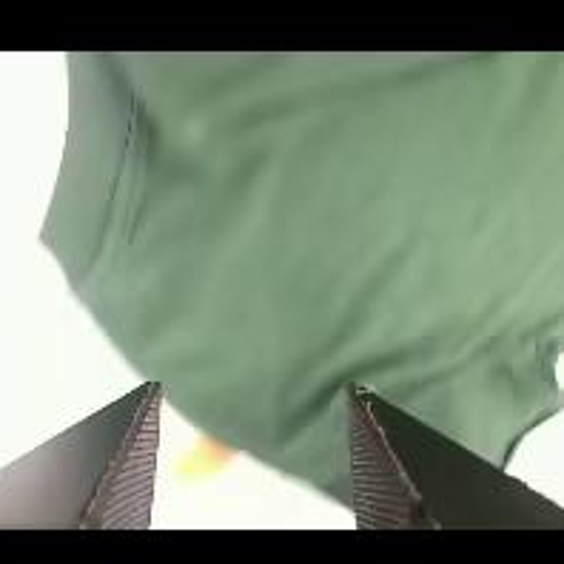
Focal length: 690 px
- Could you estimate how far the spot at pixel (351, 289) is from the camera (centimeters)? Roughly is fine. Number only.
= 33
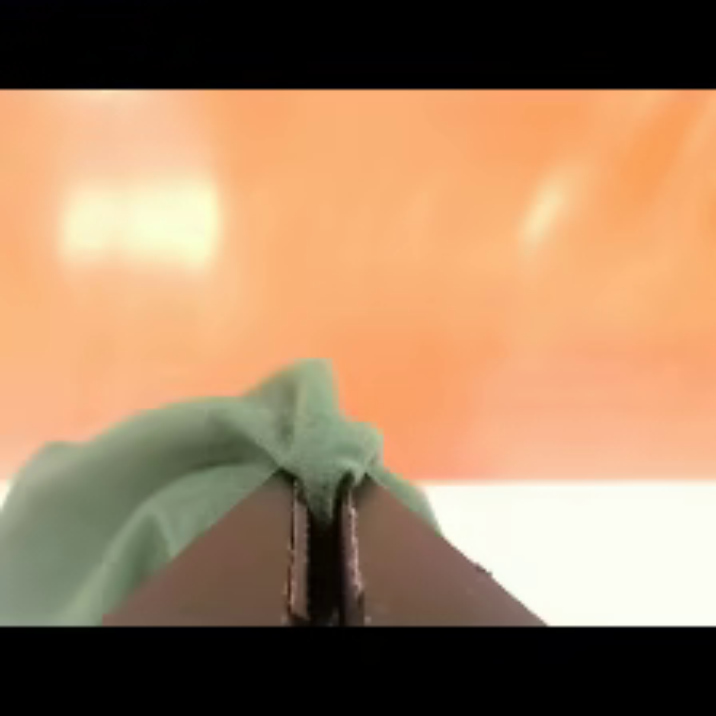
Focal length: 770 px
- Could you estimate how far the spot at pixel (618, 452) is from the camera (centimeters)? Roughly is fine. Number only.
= 64
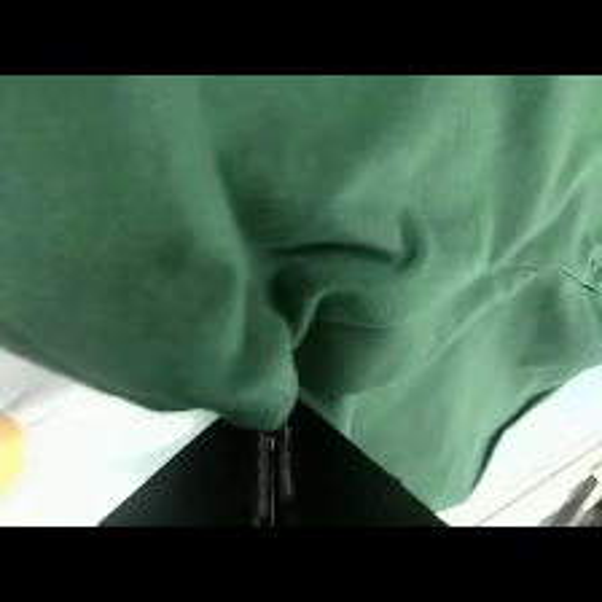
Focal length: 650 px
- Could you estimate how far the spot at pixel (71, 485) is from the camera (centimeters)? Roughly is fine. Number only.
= 15
